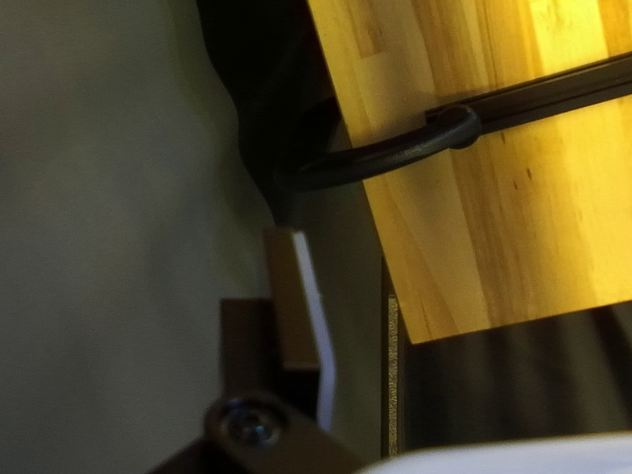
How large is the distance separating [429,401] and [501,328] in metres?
0.07

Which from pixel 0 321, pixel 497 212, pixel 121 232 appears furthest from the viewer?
pixel 497 212

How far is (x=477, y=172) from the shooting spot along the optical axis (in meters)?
0.56

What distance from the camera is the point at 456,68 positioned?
1.750 feet

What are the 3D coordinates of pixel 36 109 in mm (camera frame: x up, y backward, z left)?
(62, -402, 134)

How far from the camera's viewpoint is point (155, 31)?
53.2cm

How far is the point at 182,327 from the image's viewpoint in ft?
1.57

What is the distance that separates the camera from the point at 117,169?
45.7cm

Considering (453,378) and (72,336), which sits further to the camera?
(453,378)

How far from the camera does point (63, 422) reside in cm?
36.5

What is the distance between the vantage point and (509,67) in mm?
531

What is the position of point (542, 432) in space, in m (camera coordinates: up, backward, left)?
(-0.129, -0.590, -0.146)

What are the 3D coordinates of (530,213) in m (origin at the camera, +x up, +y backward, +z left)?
(0.014, -0.565, -0.132)

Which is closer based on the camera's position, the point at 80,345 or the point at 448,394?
the point at 80,345

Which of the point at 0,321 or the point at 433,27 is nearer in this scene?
the point at 0,321

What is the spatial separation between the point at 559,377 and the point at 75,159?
347 millimetres

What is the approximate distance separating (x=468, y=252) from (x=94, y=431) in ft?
0.94

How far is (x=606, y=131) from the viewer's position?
543 millimetres

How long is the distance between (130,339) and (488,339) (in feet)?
0.88

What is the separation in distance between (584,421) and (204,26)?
0.35 m

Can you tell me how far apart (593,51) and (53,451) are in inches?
14.74

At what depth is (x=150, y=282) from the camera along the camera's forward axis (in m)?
0.46

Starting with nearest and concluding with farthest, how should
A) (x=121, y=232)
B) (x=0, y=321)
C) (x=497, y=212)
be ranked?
(x=0, y=321) < (x=121, y=232) < (x=497, y=212)
